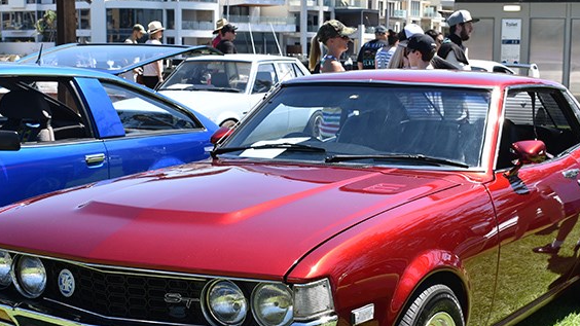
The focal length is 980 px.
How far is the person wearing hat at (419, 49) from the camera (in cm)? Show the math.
Edges: (421, 33), (421, 69)
Real span ≈ 31.3 cm
Span in pixels = 69 − 33 = 36 px
Distance = focal length × real span ÷ span in pixels = 980 × 31.3 ÷ 36 = 852.1 cm
